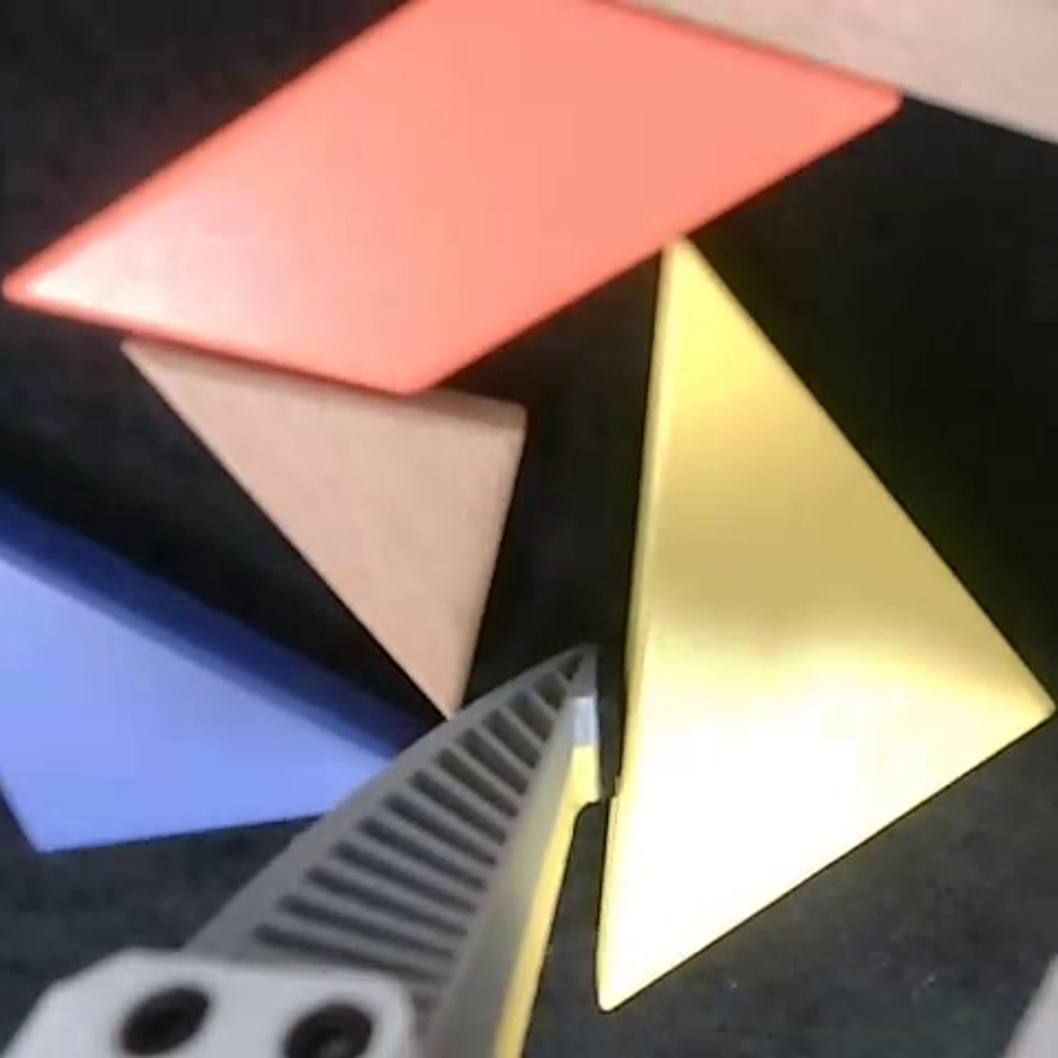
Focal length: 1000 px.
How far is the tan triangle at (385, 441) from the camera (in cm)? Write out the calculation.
Actual size: about 2.2 cm
Edge pixels: (283, 531), (443, 390)
Size in the image = sqrt((443 - 283)^2 + (531 - 390)^2) = 213 px
Depth = focal length * actual size / size in the image = 1000 * 2.2 / 213 = 10.3 cm
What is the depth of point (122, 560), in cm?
11.1
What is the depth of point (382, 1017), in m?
0.070
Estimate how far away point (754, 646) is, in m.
0.112
